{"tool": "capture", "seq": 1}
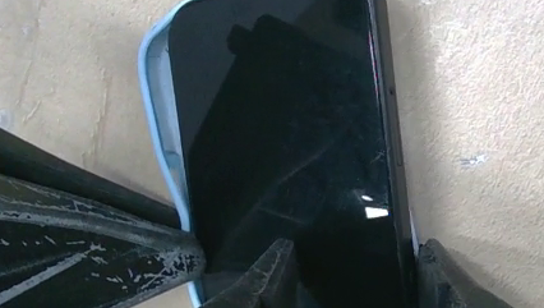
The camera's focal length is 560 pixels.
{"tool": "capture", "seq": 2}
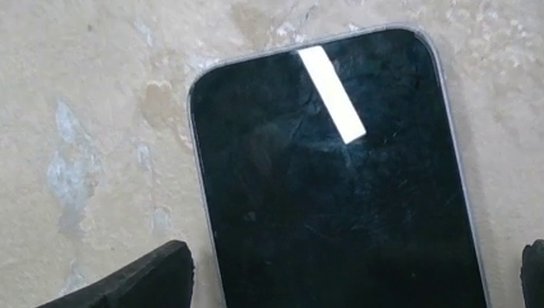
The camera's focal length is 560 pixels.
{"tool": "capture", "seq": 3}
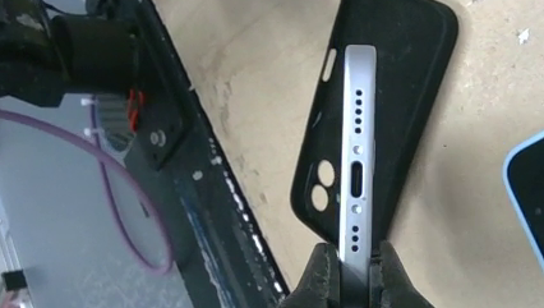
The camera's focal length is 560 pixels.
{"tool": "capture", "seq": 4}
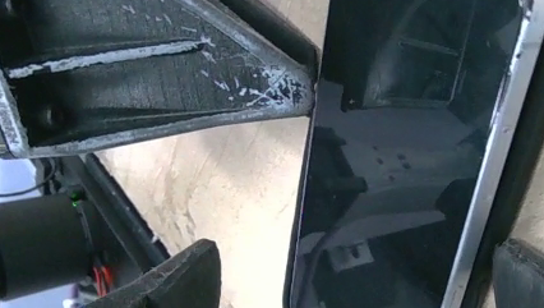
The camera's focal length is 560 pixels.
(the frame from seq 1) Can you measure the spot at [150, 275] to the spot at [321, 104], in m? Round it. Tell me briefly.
Approximately 0.07 m.
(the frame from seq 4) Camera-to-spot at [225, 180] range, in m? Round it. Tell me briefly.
0.27 m.
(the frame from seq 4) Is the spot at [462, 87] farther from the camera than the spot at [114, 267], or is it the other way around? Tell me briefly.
The spot at [114, 267] is more distant.
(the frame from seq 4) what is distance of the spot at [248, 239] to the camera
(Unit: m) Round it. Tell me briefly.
The camera is 0.26 m from the spot at [248, 239].
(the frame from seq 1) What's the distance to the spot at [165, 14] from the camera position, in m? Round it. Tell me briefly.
Roughly 0.18 m.
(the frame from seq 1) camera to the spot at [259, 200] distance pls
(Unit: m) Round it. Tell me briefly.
I'd say 0.16 m.
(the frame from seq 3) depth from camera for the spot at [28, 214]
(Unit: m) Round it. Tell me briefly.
That's 0.79 m.
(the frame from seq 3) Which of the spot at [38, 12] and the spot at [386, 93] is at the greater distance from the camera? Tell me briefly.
The spot at [38, 12], I'd say.
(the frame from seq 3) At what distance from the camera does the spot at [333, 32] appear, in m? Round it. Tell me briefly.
Looks like 0.33 m.
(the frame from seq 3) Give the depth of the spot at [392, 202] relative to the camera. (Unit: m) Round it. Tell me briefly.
The depth is 0.30 m.
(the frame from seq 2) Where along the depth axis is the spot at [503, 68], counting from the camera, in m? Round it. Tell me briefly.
Its depth is about 0.15 m.
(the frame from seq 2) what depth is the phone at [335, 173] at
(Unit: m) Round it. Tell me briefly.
I'd estimate 0.15 m.
